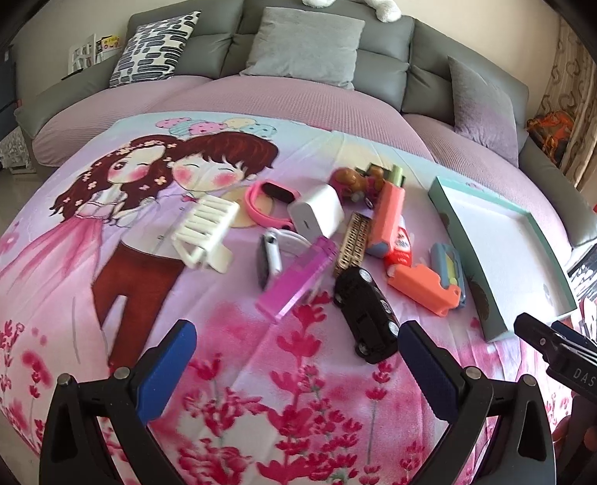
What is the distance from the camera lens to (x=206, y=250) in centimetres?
14.4

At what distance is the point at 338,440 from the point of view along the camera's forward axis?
0.354 ft

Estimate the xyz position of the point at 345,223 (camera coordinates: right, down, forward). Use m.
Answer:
(0.048, -0.020, 0.242)

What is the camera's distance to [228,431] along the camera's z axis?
4.10 inches

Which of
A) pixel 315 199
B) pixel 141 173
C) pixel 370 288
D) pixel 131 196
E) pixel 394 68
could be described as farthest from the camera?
pixel 394 68

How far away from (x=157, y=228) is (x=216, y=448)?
19.1cm

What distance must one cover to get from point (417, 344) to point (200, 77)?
1.143 metres

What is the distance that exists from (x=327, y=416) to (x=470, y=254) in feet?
0.705

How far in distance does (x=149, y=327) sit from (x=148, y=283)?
1.51 inches

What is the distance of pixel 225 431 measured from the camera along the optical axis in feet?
0.340

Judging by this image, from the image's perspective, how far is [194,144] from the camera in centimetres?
29.6

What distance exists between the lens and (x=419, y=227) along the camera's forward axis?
0.259m

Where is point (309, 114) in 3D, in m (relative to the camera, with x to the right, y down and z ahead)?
(0.025, -0.281, 0.468)

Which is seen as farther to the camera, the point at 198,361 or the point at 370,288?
the point at 370,288

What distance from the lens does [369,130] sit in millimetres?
470

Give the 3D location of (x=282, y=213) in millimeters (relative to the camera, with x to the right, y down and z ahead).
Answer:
(-16, -30, 239)

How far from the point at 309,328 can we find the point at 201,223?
0.350 ft

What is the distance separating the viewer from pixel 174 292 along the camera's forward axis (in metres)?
0.161

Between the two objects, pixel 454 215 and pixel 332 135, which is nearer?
pixel 454 215

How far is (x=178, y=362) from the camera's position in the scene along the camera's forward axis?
8.1 centimetres

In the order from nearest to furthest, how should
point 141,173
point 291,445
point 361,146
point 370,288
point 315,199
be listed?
point 291,445, point 370,288, point 315,199, point 141,173, point 361,146

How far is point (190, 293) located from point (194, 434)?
0.335 feet

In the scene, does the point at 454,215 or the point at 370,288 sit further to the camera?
the point at 454,215
